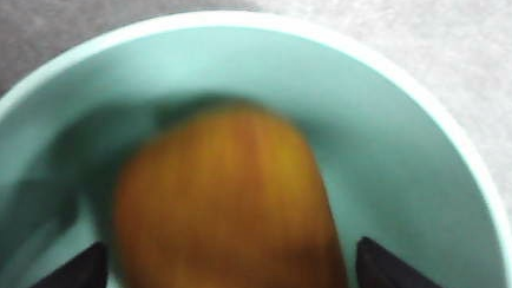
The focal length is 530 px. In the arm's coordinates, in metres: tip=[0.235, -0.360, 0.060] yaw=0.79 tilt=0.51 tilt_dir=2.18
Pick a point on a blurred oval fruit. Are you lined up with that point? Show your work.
Blurred oval fruit: at (228, 250)
Spot straight below the gripper: (238, 255)
Error right in the image: about -0.004 m
Error up in the image: about 0.002 m
Image right, in the arm's axes = (cos(yaw), sin(yaw)) = (cos(0.79), sin(0.79)) = (0.704, 0.710)
Image up, in the arm's axes = (-sin(yaw), cos(yaw)) = (-0.710, 0.704)
Move = error right * image right + error up * image up = -0.004 * (0.704, 0.710) + 0.002 * (-0.710, 0.704) = (-0.004, -0.001) m
New position = tip + move = (0.235, -0.360) + (-0.004, -0.001) = (0.231, -0.361) m
Length of the move = sqrt((-0.004)^2 + (-0.001)^2) = 0.004 m
Lined up (within 0.02 m)? 0.004 < 0.02, so yes
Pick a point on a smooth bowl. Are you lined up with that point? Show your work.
Smooth bowl: at (414, 138)
Spot straight below the gripper: (238, 255)
Error right in the image: about 0.038 m
Error up in the image: about 0.025 m
Image right, in the arm's axes = (cos(yaw), sin(yaw)) = (cos(0.79), sin(0.79)) = (0.704, 0.710)
Image up, in the arm's axes = (-sin(yaw), cos(yaw)) = (-0.710, 0.704)
Move = error right * image right + error up * image up = 0.038 * (0.704, 0.710) + 0.025 * (-0.710, 0.704) = (0.009, 0.045) m
New position = tip + move = (0.235, -0.360) + (0.009, 0.045) = (0.244, -0.315) m
Length of the move = sqrt(0.009^2 + 0.045^2) = 0.046 m
Lined up (within 0.02 m)? 0.046 >= 0.02, so no
